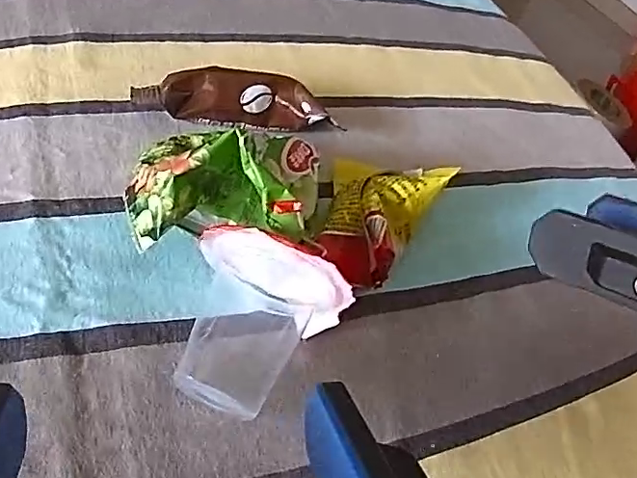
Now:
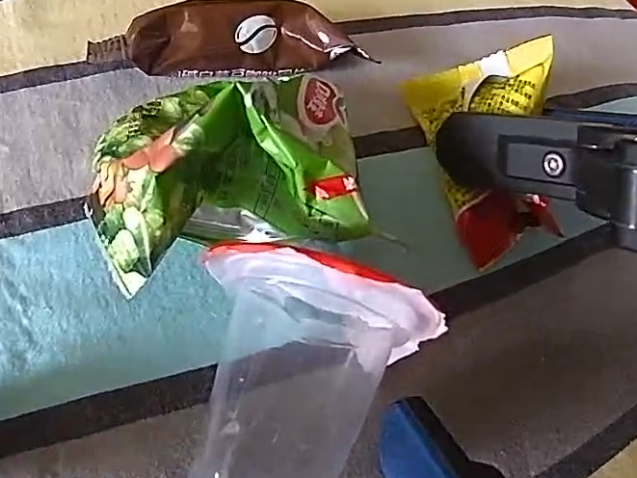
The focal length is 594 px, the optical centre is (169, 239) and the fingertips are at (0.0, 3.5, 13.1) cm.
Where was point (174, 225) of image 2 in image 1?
[180, 212]
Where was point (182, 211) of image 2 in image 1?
[186, 204]
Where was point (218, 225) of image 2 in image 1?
[209, 224]
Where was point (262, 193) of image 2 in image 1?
[245, 210]
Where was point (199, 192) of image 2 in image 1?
[201, 196]
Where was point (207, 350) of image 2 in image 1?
[192, 307]
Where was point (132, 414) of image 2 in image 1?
[137, 341]
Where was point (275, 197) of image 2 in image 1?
[252, 212]
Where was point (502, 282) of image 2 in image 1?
[415, 297]
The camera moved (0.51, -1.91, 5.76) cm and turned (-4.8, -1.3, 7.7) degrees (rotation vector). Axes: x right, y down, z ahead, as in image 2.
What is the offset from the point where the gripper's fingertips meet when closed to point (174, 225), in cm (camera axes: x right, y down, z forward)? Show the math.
Match in image 1: (180, 212)
Lens distortion: small
Corrected for the turn = (180, 212) rotated by (4.8, 1.3, -7.7) degrees = (186, 160)
Parallax in y = 160 - 225 = -65 px
Pixels from centre = 160 - 239 = -79 px
Depth = (focal length · move down - pixels from centre · move ahead) / parallax = (594 · (-1.91) - (-79) · 5.76) / (-65) = (-1134.54 - (-455.04)) / (-65) = -679.5 / (-65) = 10.5 cm
Right of the camera = (x - centre x) · depth / focal length = (174 - 169) · 10.5 / 594 = 0.1 cm
Down from the camera = (y - centre y) · depth / focal length = (225 - 239) · 10.5 / 594 = -0.2 cm
From the fingertips = (right, down, depth) - fingertips = (0.1, -0.2, 10.5) - (0.0, 3.5, 13.1) = (0.1, -3.7, -2.6) cm
Is that point where the fingertips would close? no
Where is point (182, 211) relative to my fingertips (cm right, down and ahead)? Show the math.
Match in image 1: (186, 204)
Lens distortion: small
Corrected for the turn = (186, 204) rotated by (4.8, 1.3, -7.7) degrees = (191, 151)
Parallax in y = 151 - 211 = -60 px
Pixels from centre = 151 - 239 = -88 px
Depth = (focal length · move down - pixels from centre · move ahead) / parallax = (594 · (-1.91) - (-88) · 5.76) / (-60) = (-1134.54 - (-506.88)) / (-60) = -627.66 / (-60) = 10.5 cm
Right of the camera = (x - centre x) · depth / focal length = (182 - 169) · 10.5 / 594 = 0.2 cm
Down from the camera = (y - centre y) · depth / focal length = (211 - 239) · 10.5 / 594 = -0.5 cm
From the fingertips = (right, down, depth) - fingertips = (0.2, -0.5, 10.5) - (0.0, 3.5, 13.1) = (0.2, -4.0, -2.6) cm
Is that point where the fingertips would close? no
